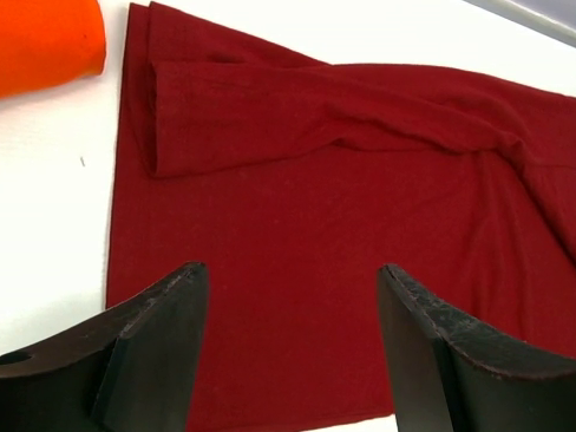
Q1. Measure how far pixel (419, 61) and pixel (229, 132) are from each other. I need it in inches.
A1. 9.1

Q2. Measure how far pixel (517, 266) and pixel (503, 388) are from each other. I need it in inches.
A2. 18.9

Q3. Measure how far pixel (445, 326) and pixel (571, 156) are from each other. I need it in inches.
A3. 21.8

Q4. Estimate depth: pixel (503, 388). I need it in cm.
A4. 5.1

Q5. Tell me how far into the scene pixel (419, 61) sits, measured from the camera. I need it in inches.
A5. 18.2

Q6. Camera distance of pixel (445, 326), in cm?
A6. 8.8

